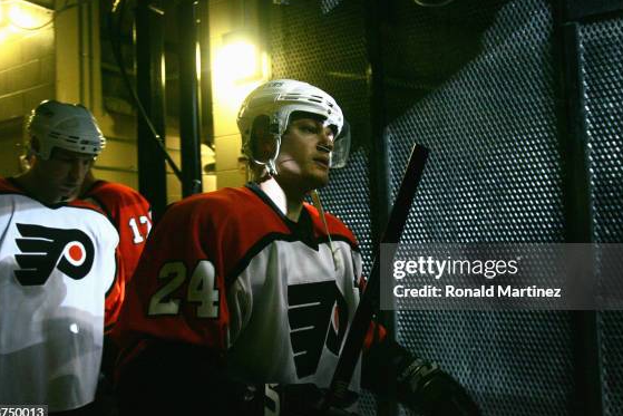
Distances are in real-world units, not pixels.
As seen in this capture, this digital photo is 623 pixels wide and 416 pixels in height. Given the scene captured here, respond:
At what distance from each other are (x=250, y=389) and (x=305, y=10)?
3.12m

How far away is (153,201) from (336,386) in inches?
117

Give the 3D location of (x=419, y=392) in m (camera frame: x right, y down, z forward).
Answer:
(0.45, 0.76, 2.42)

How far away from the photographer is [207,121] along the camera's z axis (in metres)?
6.60

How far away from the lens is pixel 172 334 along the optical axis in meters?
1.94

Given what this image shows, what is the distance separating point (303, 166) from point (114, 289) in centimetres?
194

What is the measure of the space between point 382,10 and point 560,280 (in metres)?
2.09

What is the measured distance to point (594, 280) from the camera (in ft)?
10.5

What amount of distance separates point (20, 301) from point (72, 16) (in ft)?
15.7

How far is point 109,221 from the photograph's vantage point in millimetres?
3882

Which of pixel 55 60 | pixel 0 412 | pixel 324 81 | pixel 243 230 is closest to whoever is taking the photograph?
pixel 243 230

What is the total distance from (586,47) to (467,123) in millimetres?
782

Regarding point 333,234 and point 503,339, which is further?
point 503,339

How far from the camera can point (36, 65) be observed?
7.22 metres

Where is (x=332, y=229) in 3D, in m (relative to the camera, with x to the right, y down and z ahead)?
(0.10, 0.10, 2.69)

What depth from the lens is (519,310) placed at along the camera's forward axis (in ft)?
11.2

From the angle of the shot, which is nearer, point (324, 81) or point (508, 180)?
point (508, 180)

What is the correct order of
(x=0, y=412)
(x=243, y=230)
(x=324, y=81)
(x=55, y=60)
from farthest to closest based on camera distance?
1. (x=55, y=60)
2. (x=324, y=81)
3. (x=0, y=412)
4. (x=243, y=230)

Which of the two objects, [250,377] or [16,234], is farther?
[16,234]

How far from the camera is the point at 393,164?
3945mm

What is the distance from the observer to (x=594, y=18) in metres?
3.22

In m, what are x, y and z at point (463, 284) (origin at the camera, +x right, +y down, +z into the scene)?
(0.93, 0.47, 3.59)

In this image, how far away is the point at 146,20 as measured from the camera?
439 centimetres
